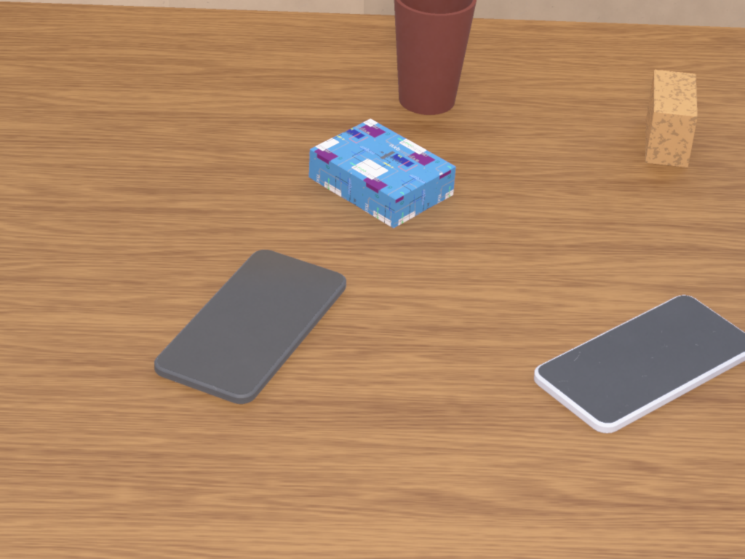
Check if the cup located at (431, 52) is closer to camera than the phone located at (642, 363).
no
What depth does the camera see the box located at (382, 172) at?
1.34 m
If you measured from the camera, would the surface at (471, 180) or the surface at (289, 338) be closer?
the surface at (289, 338)
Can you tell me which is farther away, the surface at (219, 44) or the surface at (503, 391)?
the surface at (219, 44)
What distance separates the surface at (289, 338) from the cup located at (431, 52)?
0.32 m
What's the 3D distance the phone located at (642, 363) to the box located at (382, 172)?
0.26 m
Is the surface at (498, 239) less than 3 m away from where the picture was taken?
yes
